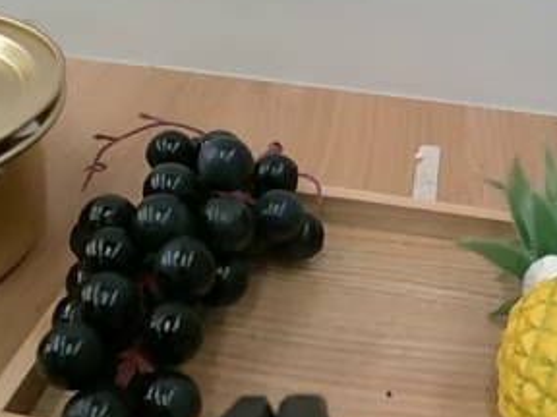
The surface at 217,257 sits 11.0 inches from the camera.
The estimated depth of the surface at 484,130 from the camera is 17.6 inches.
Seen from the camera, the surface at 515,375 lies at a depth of 8.8 inches.
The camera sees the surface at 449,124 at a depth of 17.7 inches.
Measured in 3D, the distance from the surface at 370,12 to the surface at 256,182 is 7.3 inches.
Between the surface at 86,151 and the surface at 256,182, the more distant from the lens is the surface at 86,151.
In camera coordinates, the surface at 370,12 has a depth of 17.9 inches.
